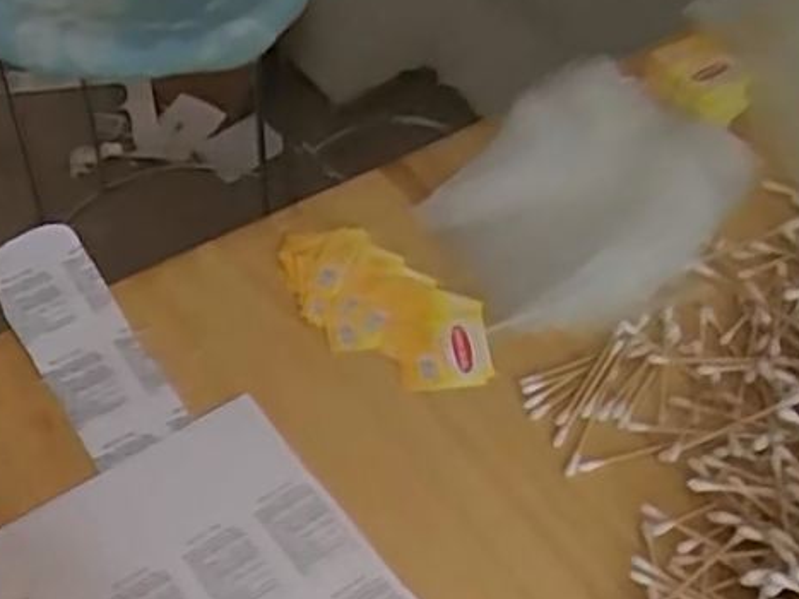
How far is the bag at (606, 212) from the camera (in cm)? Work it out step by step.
Opposite edges: (696, 118), (496, 331)
Actual span ≈ 15.7 cm
Span in the image = sqrt((696 - 496)^2 + (331 - 118)^2) = 292 px
Focal length ≈ 1040 px
Distance from the camera = focal length * actual span / span in the image = 1040 * 15.7 / 292 = 55.9 cm
